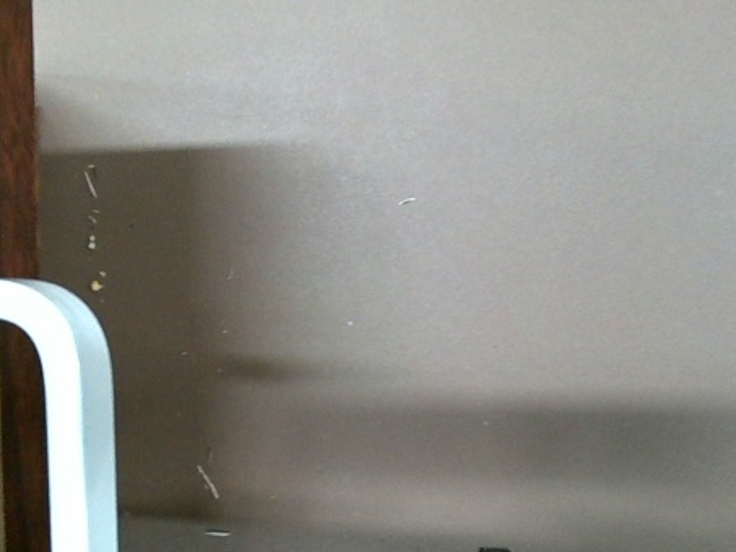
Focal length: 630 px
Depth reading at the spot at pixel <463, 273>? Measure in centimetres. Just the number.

26.1

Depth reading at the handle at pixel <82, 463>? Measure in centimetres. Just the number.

11.2

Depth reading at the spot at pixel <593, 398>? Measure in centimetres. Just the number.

25.6

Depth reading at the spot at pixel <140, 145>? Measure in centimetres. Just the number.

27.4

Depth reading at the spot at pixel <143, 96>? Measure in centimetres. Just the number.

27.3

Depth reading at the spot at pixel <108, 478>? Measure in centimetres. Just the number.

11.8

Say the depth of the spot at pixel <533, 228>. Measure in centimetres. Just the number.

25.8

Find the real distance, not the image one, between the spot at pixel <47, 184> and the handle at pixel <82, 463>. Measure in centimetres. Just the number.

20.4

